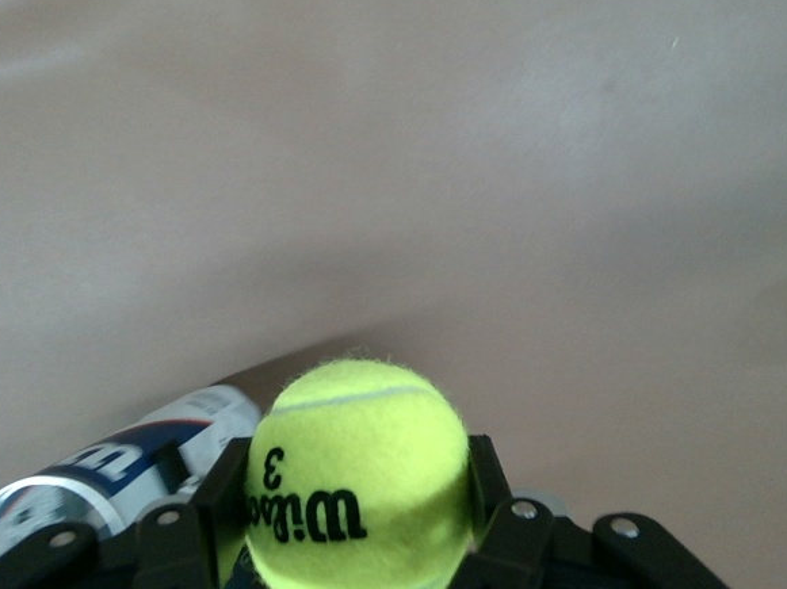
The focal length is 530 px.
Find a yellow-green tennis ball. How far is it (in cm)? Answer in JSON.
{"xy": [359, 488], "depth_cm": 11.7}
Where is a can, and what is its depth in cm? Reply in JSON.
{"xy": [110, 481], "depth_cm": 25.5}
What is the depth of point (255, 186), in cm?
42.7
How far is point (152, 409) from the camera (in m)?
0.457
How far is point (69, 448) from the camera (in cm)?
46.6
